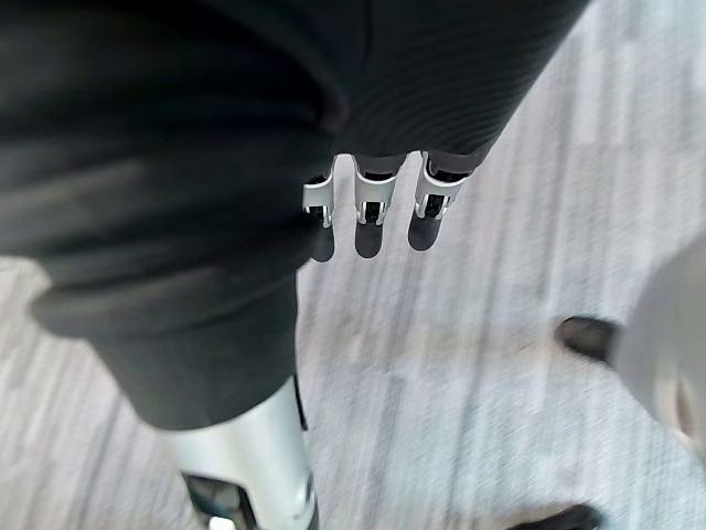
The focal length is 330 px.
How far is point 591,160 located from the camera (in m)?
0.556

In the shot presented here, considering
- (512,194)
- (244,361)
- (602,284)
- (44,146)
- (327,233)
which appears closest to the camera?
(44,146)

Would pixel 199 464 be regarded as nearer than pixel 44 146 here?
No

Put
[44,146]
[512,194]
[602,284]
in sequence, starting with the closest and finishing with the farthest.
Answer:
[44,146]
[602,284]
[512,194]

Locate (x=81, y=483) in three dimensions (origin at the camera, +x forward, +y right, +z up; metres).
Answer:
(0.726, -0.583, -0.453)

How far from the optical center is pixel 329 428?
0.582 m

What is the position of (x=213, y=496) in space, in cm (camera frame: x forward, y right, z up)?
(6.9, -2.7, -4.5)

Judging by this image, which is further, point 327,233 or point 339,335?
point 339,335

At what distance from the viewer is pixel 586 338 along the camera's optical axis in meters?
0.492

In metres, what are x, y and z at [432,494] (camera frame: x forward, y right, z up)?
(0.518, 0.138, -0.337)

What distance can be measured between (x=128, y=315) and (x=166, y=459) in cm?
78.5

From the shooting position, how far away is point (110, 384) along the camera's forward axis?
2.498ft

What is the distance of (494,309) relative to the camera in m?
0.548

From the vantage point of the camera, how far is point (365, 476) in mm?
549

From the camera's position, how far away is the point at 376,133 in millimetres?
75

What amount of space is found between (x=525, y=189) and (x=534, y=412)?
36.5 centimetres

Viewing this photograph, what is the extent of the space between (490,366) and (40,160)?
584 mm

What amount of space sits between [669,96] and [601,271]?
1.066ft

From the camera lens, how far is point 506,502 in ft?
1.612

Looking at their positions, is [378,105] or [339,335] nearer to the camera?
[378,105]

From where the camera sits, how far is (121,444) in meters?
0.714

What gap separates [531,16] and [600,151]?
66.0 cm

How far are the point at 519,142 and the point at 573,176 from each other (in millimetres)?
108
